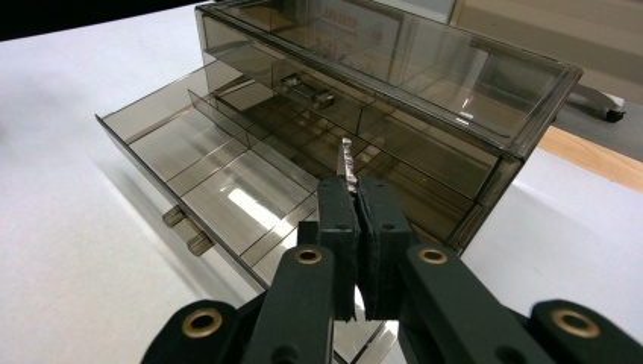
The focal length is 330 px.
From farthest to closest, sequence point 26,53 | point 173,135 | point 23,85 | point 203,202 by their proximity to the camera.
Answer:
point 26,53, point 23,85, point 173,135, point 203,202

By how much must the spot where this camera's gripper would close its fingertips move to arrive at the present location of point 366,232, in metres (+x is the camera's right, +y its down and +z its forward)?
(0.002, 0.006, -0.031)

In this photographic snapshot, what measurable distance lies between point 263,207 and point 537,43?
1.28m

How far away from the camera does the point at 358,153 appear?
0.20 meters

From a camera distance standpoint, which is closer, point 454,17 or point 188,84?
point 188,84

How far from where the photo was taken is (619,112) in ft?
5.00

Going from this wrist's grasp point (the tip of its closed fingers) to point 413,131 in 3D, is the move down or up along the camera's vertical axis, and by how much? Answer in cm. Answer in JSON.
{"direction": "up", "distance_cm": 3.2}

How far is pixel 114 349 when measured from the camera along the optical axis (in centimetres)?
16.6

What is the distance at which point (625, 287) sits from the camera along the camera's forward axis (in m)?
0.21

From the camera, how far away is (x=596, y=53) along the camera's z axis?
1.05 meters

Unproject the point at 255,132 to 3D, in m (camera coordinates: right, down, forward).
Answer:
(-0.053, -0.039, 0.266)

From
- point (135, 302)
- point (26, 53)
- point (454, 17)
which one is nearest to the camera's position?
point (135, 302)

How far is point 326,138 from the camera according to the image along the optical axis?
0.695 feet

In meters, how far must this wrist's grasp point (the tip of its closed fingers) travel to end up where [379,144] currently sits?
0.08

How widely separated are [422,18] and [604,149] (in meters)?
0.27

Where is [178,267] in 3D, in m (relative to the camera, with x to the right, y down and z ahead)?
(-0.087, 0.053, 0.201)

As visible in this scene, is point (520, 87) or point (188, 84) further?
point (188, 84)

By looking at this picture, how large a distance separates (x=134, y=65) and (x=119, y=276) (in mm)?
283

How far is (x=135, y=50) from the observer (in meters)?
0.41

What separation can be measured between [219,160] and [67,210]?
10.9 centimetres

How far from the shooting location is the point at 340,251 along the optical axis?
0.08m

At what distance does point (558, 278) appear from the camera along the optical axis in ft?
0.71

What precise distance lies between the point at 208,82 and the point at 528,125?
0.757 feet

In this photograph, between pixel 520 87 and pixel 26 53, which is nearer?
pixel 520 87

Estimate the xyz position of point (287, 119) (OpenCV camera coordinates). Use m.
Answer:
(-0.023, -0.044, 0.231)

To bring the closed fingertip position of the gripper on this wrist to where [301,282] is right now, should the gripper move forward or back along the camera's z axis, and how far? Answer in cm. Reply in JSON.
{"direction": "back", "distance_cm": 5.1}

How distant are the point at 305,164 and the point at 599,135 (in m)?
1.77
